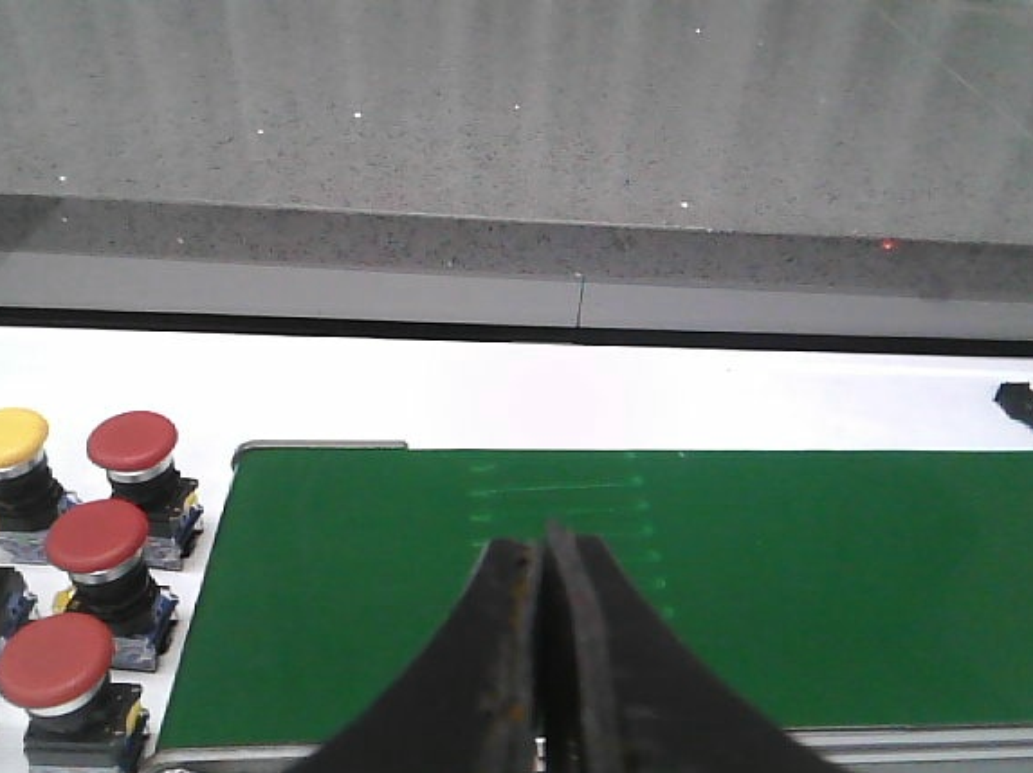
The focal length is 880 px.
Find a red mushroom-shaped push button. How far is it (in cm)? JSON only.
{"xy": [54, 665], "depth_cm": 31.2}
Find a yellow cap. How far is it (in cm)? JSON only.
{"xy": [6, 436], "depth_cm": 40.0}
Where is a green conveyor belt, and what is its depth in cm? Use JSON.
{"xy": [864, 590], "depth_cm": 37.2}
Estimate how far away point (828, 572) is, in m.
0.38
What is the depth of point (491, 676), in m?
0.08
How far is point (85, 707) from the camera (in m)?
0.32
